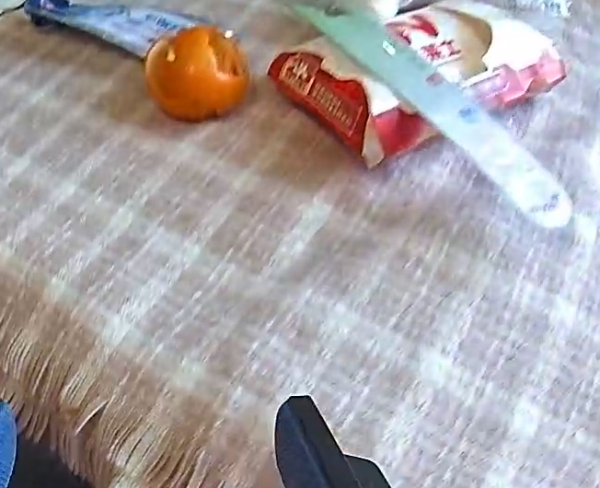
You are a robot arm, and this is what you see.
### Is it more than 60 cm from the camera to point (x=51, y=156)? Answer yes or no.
no

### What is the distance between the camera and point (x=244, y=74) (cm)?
approx. 29.0 cm

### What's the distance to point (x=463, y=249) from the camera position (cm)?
approx. 23.0 cm

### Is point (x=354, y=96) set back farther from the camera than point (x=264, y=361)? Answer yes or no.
yes

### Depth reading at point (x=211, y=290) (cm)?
approx. 22.8 cm

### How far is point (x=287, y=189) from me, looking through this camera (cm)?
approx. 26.1 cm

